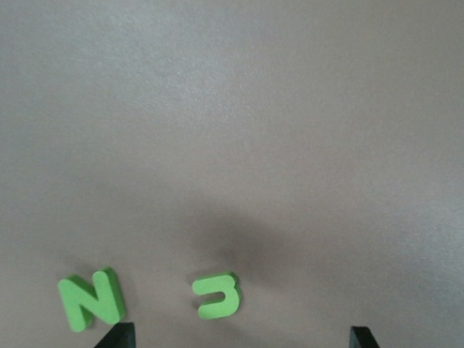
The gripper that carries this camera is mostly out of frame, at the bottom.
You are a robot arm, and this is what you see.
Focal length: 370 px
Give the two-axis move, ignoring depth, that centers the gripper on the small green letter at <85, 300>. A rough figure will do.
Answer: Correction is 9 centimeters to the left and 1 centimeter up.
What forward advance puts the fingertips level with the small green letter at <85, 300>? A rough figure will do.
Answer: Around 4 centimeters to go.
